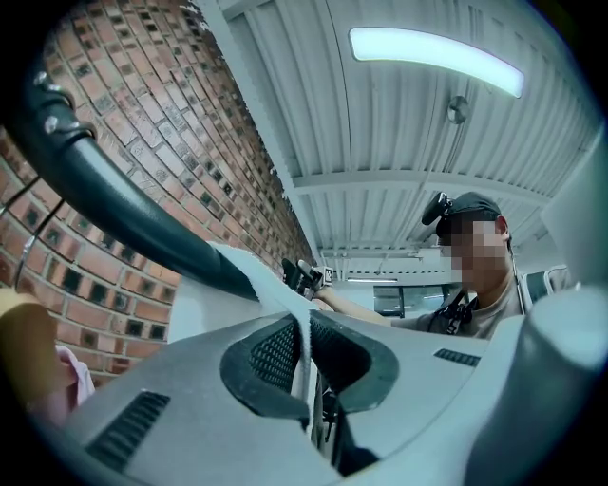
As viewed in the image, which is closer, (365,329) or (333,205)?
(365,329)

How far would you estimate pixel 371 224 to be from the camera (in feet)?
7.12

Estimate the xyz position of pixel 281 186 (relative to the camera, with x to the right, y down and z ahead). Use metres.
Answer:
(-0.175, -0.450, 1.150)

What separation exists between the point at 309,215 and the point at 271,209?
1.30m

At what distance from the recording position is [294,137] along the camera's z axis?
3.927ft

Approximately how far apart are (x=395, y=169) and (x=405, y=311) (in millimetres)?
4278

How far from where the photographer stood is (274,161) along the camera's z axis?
1000 mm

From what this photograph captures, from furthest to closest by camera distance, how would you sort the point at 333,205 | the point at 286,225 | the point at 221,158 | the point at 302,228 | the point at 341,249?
1. the point at 341,249
2. the point at 333,205
3. the point at 302,228
4. the point at 286,225
5. the point at 221,158

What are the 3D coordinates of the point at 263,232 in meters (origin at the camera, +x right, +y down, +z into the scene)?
(-0.246, -0.051, 0.884)

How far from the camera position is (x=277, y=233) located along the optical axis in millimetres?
1077

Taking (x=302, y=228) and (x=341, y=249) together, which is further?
(x=341, y=249)

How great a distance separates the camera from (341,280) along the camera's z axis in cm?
407.6

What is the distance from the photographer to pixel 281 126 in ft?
3.67

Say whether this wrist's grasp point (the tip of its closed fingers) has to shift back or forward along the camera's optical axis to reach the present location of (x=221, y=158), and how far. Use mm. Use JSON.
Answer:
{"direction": "forward", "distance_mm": 421}

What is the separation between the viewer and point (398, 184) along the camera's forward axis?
4.093 feet

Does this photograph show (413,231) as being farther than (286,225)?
Yes

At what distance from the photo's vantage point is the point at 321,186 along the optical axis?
1.46m

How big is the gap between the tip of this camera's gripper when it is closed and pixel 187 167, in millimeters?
578

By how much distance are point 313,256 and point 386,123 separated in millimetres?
1969

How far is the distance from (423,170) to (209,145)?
1889 millimetres

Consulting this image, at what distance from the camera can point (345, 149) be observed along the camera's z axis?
4.047 ft

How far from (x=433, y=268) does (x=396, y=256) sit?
239.8 centimetres

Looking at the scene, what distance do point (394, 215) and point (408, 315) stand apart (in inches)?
141.57

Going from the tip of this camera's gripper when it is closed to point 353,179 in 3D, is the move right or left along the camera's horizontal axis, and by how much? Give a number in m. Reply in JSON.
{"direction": "right", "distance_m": 0.521}

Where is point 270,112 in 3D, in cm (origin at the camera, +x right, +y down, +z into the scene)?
(-28.5, -113.0, 100.1)

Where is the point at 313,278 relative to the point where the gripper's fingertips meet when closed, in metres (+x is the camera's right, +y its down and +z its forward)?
(0.031, 0.080, 0.374)

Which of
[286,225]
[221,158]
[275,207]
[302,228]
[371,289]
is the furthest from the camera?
[371,289]
